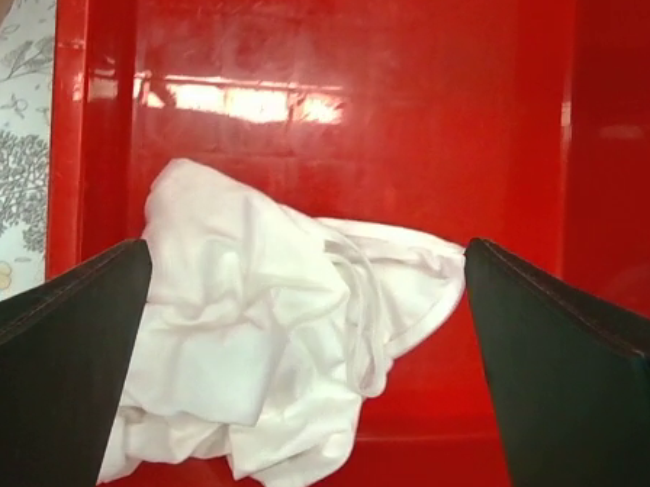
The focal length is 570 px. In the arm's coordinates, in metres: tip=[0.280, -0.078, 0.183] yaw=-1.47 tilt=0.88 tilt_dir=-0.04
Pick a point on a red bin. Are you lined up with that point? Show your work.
Red bin: pixel (428, 26)
Spot straight below the gripper: (260, 215)
Error right in the image ≈ 0.098 m
Error up in the image ≈ 0.107 m
Image right, in the arm's axes = (cos(yaw), sin(yaw)) = (cos(-1.47), sin(-1.47)) = (0.101, -0.995)
Image up, in the arm's axes = (-sin(yaw), cos(yaw)) = (0.995, 0.101)
Move = error right × image right + error up × image up = 0.098 × (0.101, -0.995) + 0.107 × (0.995, 0.101) = (0.116, -0.087) m
Goal = tip + move = (0.280, -0.078) + (0.116, -0.087) = (0.396, -0.165) m
Distance to move = √(0.116² + (-0.087)²) = 0.145 m
Lined up (within 0.02 m)? 0.145 ≥ 0.02, so no
